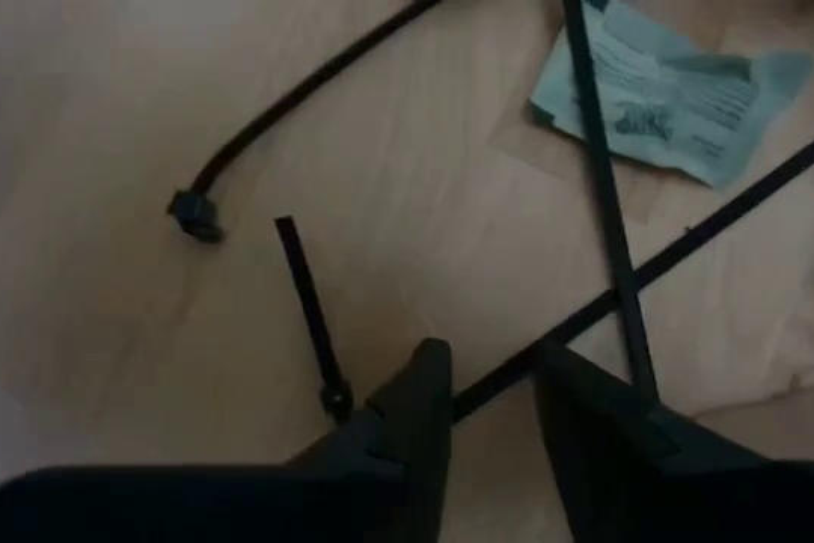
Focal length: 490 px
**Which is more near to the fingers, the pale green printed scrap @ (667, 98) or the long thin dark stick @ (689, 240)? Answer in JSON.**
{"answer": "long thin dark stick"}

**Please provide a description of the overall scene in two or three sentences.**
Several thin black strips, resembling cable ties, lie on a pale wood-grained surface in dim light. Two of the long strips cross on the right, near a crumpled pale green printed packet or scrap at the upper right. The dark jaws of a gripper extend into view from the bottom edge.

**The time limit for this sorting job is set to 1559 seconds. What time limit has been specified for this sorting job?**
The specified time limit is 1559 seconds.

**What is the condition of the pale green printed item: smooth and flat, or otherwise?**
Crumpled and creased

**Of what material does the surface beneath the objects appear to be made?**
Wood, or a wood-effect material

